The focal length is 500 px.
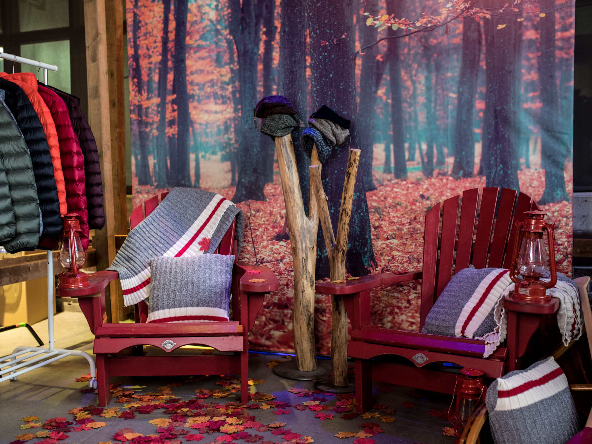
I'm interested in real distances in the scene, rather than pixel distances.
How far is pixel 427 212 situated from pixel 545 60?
0.97m

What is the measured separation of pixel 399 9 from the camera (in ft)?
9.21

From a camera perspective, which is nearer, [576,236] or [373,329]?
[373,329]

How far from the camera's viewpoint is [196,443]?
2027 millimetres

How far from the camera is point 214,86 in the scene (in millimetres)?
3221

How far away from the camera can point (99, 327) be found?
7.81 ft

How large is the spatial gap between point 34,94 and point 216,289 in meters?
1.36

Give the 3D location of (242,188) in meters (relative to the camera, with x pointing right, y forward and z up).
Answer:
(-0.34, 3.23, 0.22)

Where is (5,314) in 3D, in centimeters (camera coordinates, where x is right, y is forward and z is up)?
(-227, 391, -72)

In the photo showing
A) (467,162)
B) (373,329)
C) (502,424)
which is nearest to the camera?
(502,424)

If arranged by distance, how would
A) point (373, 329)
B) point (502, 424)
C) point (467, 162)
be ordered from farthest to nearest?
point (467, 162)
point (373, 329)
point (502, 424)

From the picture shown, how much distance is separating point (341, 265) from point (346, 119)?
0.85 m

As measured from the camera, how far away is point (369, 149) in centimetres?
293

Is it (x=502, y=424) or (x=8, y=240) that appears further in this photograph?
(x=8, y=240)

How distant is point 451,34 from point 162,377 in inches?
97.9

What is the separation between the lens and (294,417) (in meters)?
2.27

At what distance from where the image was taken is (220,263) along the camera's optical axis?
9.32 feet

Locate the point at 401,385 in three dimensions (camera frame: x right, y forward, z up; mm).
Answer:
(495, 2342, -767)

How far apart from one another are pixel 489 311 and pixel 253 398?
3.95 feet

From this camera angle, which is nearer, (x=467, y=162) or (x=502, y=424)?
(x=502, y=424)

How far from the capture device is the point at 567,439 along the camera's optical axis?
4.97 ft

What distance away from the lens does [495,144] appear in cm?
269

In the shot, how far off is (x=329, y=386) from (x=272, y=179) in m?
1.29
